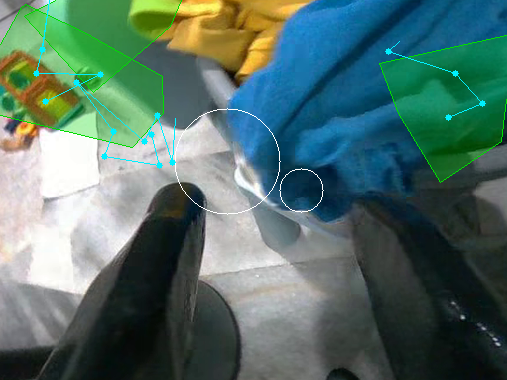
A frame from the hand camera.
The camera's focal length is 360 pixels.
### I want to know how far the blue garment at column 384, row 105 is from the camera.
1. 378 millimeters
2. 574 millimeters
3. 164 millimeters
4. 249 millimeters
3.

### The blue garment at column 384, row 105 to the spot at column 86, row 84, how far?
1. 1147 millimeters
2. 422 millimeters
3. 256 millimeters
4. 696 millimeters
1.

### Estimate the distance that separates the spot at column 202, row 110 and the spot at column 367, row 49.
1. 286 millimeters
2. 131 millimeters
1.

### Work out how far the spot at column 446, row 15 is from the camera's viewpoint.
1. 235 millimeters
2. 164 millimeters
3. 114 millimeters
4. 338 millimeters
2.

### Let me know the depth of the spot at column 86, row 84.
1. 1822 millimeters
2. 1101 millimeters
2.

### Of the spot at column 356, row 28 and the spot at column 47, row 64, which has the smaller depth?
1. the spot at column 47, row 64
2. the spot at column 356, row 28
2.

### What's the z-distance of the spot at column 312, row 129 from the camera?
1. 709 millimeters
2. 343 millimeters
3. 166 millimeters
3.

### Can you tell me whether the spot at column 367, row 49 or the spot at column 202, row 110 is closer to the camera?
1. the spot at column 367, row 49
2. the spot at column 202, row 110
1.

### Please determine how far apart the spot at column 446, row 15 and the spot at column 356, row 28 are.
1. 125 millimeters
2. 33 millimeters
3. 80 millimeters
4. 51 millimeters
4.

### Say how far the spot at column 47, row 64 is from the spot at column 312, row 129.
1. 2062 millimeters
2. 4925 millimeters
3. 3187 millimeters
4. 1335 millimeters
4.

